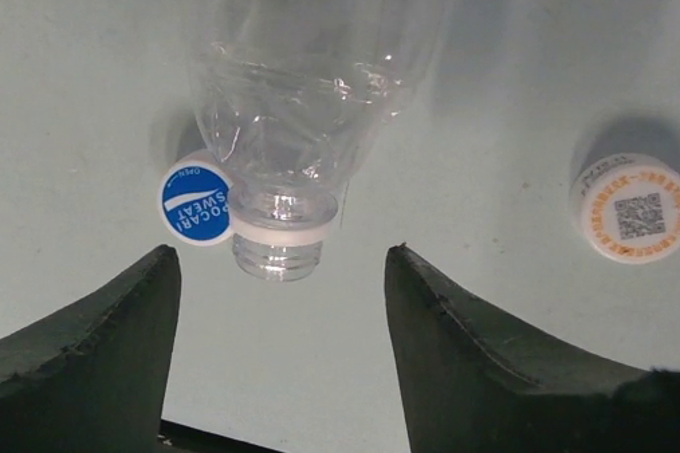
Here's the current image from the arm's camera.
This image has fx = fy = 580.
**Should a rope on the white cap at (632, 197) be pulled leftwards to centre it in the frame?
[1] no [2] yes**
[2] yes

**Would a gripper starting at the left edge of the image have more or less risk of hitting the blue-topped cap at (193, 185) than one at the right edge?
[1] more [2] less**
[1] more

**To make space for a caption beside the blue-topped cap at (193, 185), away from the white cap at (632, 197), should the image be padded on the right or left edge?
[1] left [2] right**
[1] left

